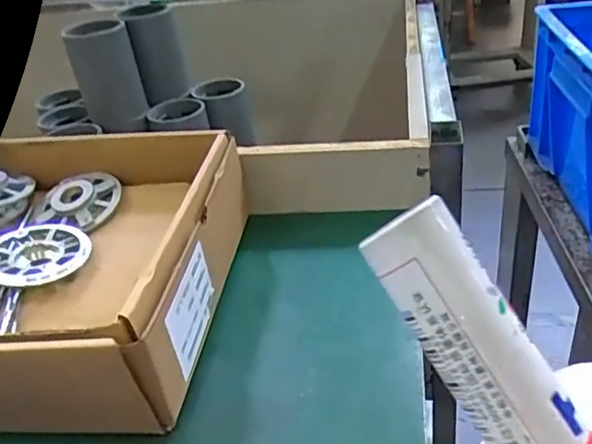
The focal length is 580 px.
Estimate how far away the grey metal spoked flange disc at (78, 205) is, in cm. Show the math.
Opposite edges: (38, 205), (118, 205)
Real size ≈ 7.1 cm
Size in pixels = 118 − 38 = 80 px
Depth = focal length × real size / size in pixels = 580 × 7.1 / 80 = 51.5 cm
